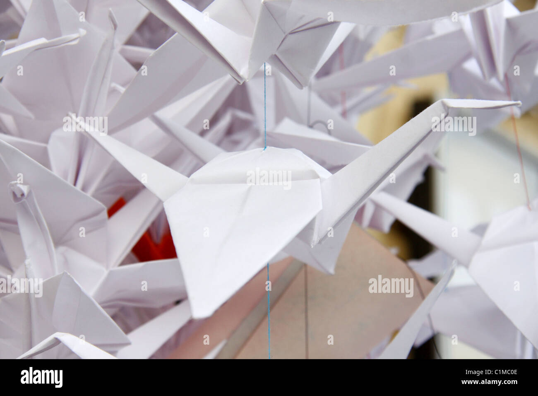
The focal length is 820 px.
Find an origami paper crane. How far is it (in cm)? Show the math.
Location: (261, 203)
Opposite edges: (171, 229), (516, 103)
Size in the image = sqrt((516 - 171)**2 + (229 - 103)**2) = 367 px
Real size ~ 12.5 cm
Depth = focal length * real size / size in the image = 820 * 12.5 / 367 = 27.9 cm
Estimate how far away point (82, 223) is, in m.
0.345
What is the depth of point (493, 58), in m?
0.376
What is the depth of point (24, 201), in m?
0.319
